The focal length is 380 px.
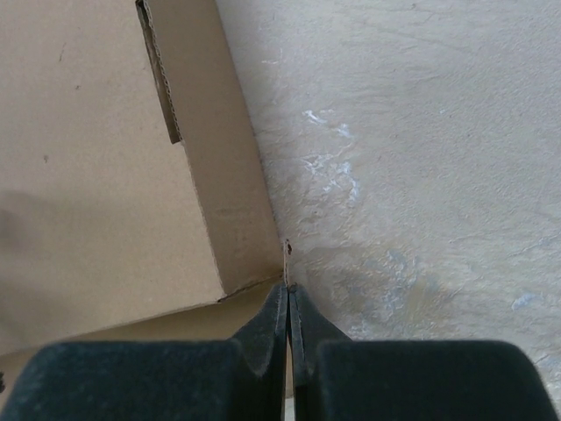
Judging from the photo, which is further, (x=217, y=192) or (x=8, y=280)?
(x=8, y=280)

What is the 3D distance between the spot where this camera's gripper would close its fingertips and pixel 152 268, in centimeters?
5.3

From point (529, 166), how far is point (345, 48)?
9.9cm

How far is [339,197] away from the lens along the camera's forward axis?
18.6cm

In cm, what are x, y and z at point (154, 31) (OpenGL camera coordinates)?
(-4.8, 6.8, -14.7)

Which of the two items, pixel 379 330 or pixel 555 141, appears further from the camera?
pixel 379 330

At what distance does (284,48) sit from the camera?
0.196 metres

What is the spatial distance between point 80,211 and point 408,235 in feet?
0.474

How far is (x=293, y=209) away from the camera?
0.640 feet

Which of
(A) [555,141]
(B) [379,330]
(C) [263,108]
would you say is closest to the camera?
(A) [555,141]

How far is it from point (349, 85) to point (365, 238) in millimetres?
74

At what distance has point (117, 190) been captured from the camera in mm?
154

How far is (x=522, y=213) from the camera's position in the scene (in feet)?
0.514

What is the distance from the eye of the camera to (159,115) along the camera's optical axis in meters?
0.146

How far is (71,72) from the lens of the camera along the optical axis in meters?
0.163

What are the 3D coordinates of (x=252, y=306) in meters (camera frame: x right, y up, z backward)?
(-0.014, -0.048, -0.192)

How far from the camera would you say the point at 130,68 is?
5.96 inches

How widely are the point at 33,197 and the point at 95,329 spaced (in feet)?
0.214

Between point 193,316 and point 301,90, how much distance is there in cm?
13.0

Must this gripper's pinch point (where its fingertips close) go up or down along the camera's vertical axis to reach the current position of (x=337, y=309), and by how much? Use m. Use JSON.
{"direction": "down", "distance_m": 0.021}

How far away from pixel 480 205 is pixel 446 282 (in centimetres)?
3.7

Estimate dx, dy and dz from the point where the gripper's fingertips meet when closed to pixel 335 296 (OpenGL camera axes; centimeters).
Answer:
(2.4, -1.5, -4.0)

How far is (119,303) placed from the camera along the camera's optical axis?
0.155m

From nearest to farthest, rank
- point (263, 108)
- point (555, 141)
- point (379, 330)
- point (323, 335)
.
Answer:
point (323, 335) → point (555, 141) → point (379, 330) → point (263, 108)

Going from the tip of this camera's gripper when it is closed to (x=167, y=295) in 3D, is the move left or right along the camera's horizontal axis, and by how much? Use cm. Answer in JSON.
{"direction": "left", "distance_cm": 4.7}

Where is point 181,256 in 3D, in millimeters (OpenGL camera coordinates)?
(-37, -17, -144)

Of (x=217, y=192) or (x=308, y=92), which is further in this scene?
(x=308, y=92)
